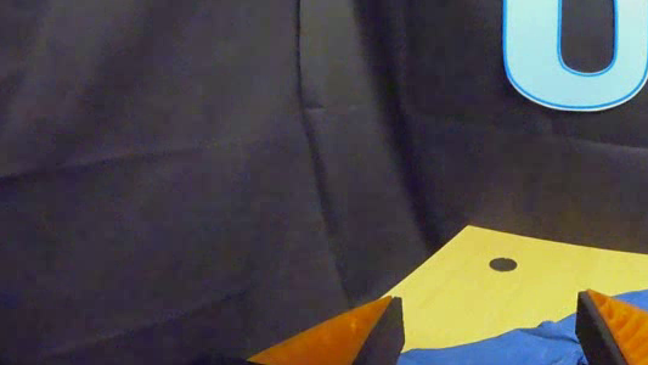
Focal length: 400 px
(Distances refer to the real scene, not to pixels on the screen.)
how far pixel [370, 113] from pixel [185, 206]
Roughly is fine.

517 millimeters

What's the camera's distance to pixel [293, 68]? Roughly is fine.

924 millimeters

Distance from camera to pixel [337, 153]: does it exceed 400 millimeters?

Yes

